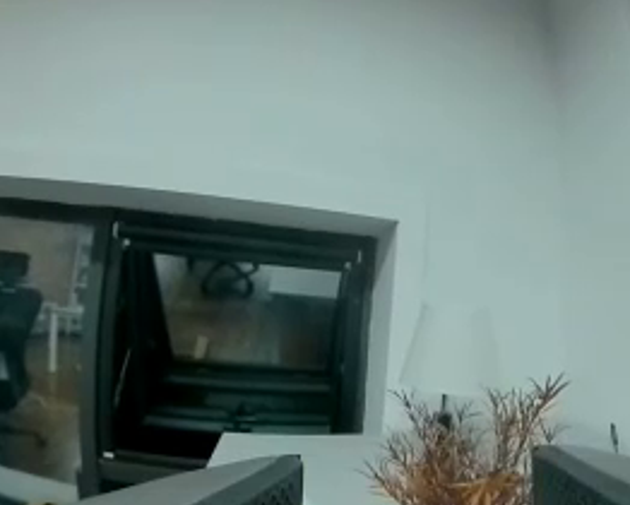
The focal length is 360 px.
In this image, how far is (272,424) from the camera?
1367 millimetres

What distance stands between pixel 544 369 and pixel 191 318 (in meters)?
1.269

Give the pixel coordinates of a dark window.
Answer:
(70,345)

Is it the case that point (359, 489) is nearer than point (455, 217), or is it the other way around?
point (359, 489)

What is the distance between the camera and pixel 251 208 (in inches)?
41.32

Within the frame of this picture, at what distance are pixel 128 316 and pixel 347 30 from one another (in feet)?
4.019

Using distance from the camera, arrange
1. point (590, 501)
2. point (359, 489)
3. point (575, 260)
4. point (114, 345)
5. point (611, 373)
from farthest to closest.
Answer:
point (114, 345) > point (575, 260) > point (611, 373) > point (359, 489) > point (590, 501)

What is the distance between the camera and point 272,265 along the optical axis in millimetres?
1287

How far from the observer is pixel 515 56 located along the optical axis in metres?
1.094

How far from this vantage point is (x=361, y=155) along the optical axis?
101.5 cm

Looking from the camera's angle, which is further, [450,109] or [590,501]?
[450,109]

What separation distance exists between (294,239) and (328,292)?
277 mm

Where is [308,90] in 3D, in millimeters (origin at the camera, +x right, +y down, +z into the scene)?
(-30, -477, 1035)

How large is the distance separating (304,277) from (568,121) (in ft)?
3.667

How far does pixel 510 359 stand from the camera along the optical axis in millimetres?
945

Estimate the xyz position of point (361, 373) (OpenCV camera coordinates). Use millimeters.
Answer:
(146, 404, 1159)

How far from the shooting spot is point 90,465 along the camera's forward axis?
1072 mm

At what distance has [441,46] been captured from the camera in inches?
42.55
